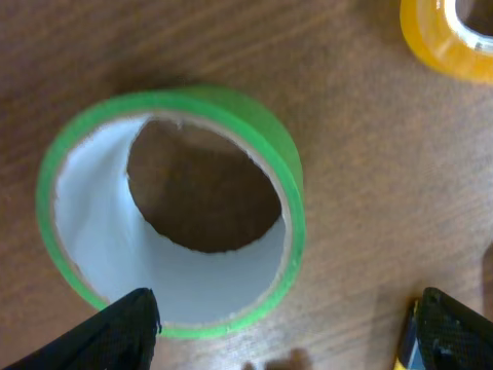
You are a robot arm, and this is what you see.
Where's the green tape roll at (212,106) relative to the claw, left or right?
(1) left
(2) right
1
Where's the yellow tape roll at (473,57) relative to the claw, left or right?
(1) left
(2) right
2
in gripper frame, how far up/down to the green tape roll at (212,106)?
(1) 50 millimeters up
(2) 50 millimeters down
1
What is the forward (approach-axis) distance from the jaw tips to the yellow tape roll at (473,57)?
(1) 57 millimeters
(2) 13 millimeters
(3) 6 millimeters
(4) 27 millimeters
1
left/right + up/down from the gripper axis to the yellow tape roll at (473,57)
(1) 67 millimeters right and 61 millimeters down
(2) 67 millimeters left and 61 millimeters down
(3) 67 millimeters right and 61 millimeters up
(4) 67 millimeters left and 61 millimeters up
3
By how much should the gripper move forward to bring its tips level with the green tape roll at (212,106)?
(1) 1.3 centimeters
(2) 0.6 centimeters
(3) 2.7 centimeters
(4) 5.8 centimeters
3
